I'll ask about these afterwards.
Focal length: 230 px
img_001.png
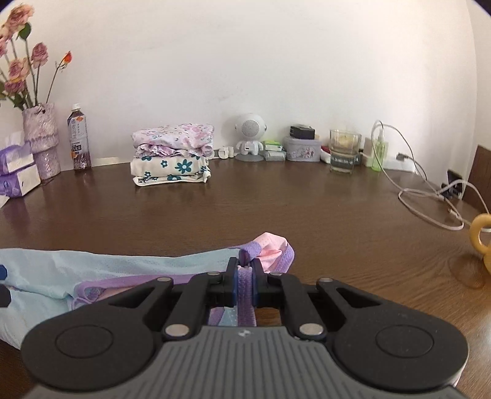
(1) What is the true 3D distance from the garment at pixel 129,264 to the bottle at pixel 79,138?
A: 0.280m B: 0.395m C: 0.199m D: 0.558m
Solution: D
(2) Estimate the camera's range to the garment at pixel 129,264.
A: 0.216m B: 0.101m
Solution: A
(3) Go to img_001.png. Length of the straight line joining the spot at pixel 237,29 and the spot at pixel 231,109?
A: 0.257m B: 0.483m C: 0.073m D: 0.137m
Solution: A
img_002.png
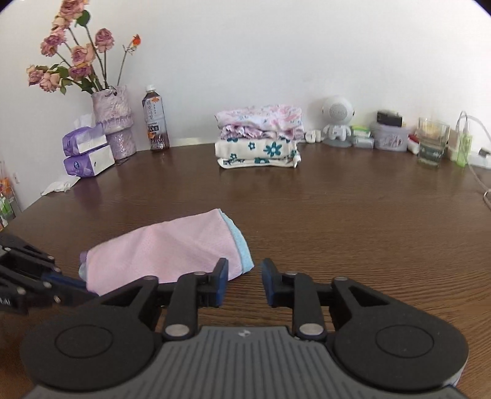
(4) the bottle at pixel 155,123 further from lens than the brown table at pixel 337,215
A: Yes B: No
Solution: A
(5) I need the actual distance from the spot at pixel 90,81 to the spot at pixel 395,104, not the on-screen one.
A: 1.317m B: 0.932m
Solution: B
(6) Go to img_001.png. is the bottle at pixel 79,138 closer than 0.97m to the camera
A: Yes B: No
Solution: A
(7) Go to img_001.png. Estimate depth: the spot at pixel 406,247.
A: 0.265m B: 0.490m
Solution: A
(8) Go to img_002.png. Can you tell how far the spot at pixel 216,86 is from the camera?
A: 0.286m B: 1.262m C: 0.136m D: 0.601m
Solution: D
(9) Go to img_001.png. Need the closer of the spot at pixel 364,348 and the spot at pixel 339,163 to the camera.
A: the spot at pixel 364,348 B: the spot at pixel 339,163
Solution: A
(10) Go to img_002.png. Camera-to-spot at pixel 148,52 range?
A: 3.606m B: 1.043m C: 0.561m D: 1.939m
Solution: C
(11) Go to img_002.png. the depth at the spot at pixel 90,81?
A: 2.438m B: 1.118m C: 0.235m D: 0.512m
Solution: D
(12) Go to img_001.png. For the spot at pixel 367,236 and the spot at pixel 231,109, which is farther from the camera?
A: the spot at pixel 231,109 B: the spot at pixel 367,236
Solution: A
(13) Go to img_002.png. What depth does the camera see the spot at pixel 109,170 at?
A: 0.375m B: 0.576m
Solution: B
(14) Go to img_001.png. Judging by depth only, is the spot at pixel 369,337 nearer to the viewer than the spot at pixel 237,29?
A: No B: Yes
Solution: B
